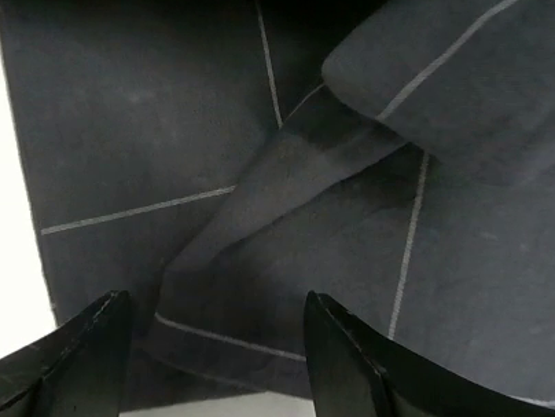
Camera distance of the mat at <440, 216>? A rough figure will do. 17 cm.
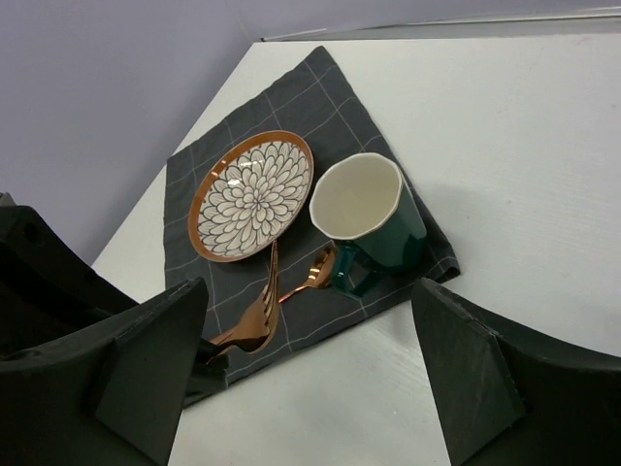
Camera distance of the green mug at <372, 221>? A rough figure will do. 30 cm.
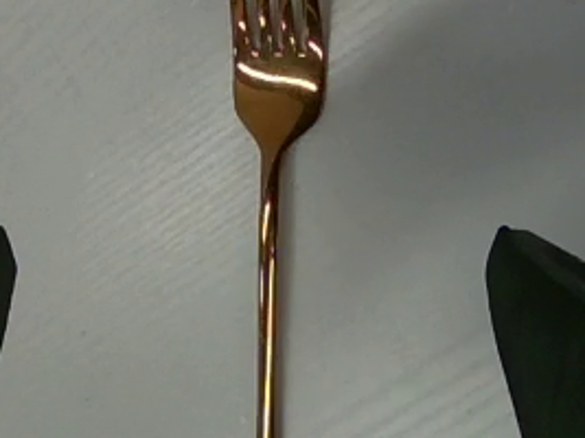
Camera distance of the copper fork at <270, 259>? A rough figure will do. 23 cm.
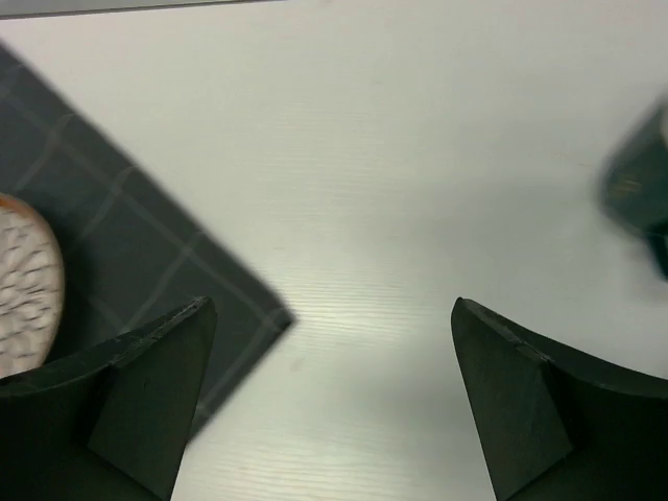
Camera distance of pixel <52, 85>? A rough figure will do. 42 cm.
